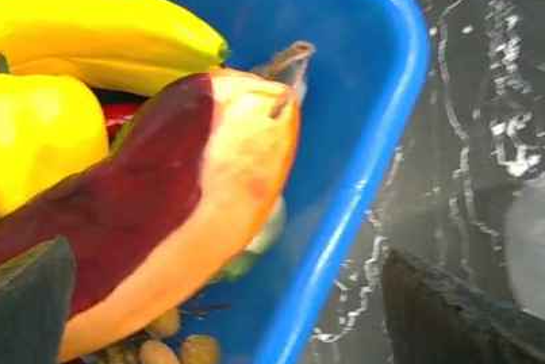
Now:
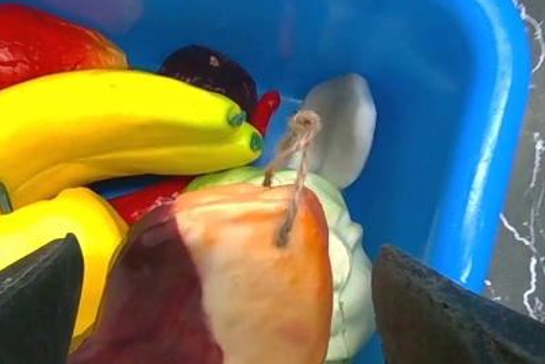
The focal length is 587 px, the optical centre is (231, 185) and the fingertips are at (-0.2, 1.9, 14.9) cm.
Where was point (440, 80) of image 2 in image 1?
[357, 82]
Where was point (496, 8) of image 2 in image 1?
[413, 31]
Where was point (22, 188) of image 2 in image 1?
[16, 67]
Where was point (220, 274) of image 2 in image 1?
[227, 128]
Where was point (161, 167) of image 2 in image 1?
[136, 84]
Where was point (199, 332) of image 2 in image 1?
[191, 174]
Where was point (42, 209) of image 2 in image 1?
[47, 80]
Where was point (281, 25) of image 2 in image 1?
[241, 11]
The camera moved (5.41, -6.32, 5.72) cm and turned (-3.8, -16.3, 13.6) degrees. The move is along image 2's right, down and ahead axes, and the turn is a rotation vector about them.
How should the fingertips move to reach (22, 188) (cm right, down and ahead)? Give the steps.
In image 1: (16, 67)
Lens distortion: small
Without the rotation = (16, 67) rotated by (3.8, 16.3, -13.6) degrees = (164, 67)
Shift in x = 164 − 22 = 142 px
Pixels from centre = 164 − 231 = -67 px
Depth = (focal length × move right − pixels from centre × move ahead) / shift = (587 × 5.41 − (-67) × 5.72) / 142 = (3175.67 − (-383.24)) / 142 = 3558.91 / 142 = 25.1 cm
Right of the camera = (x − centre x) × depth / focal length = (22 − 231) × 25.1 / 587 = -8.9 cm
Down from the camera = (y − centre y) × depth / focal length = (188 − 185) × 25.1 / 587 = 0.1 cm
Offset = (right, down, depth) − fingertips = (-8.9, 0.1, 25.1) − (-0.2, 1.9, 14.9) = (-8.7, -1.8, 10.2) cm
Between the fingers? no
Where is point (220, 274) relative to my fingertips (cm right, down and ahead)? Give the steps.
In image 1: (227, 128)
Lens distortion: small
Without the rotation = (227, 128) rotated by (3.8, 16.3, -13.6) degrees = (378, 68)
Shift in y = 68 − 274 = -206 px
Pixels from centre = 68 − 185 = -117 px
Depth = (focal length × move down − pixels from centre × move ahead) / shift = (587 × (-6.32) − (-117) × 5.72) / (-206) = (-3709.84 − (-669.24)) / (-206) = -3040.6 / (-206) = 14.8 cm
Right of the camera = (x − centre x) × depth / focal length = (220 − 231) × 14.8 / 587 = -0.3 cm
Down from the camera = (y − centre y) × depth / focal length = (274 − 185) × 14.8 / 587 = 2.2 cm
Offset = (right, down, depth) − fingertips = (-0.3, 2.2, 14.8) − (-0.2, 1.9, 14.9) = (-0.1, 0.3, -0.1) cm
Between the fingers? yes
